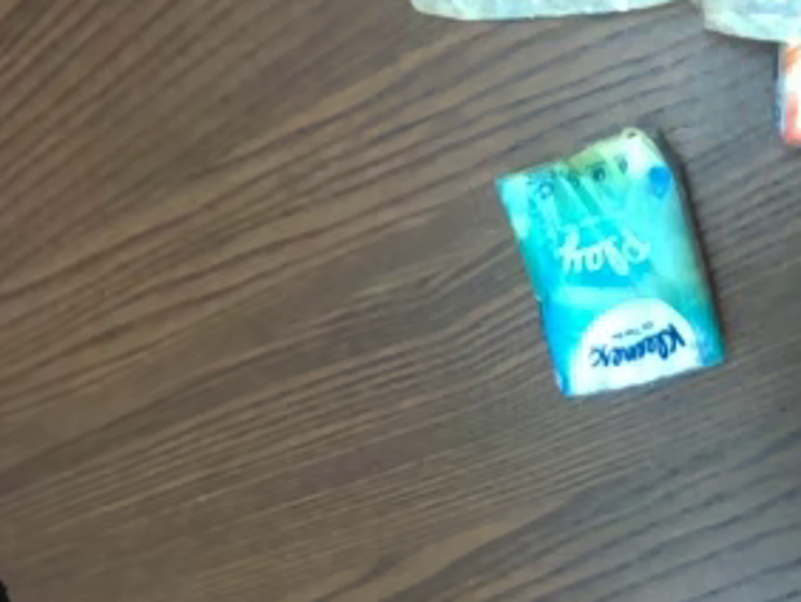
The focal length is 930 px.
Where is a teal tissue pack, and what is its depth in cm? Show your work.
Pixel: (597, 211)
Opposite edges: (579, 155), (650, 383)
Size in the image = sqrt((650 - 579)^2 + (383 - 155)^2) = 239 px
Physical size ≈ 7.2 cm
Distance from the camera = focal length * physical size / size in the image = 930 * 7.2 / 239 = 28.0 cm
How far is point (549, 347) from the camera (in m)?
0.288
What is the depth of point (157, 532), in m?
0.381
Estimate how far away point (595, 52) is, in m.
0.298
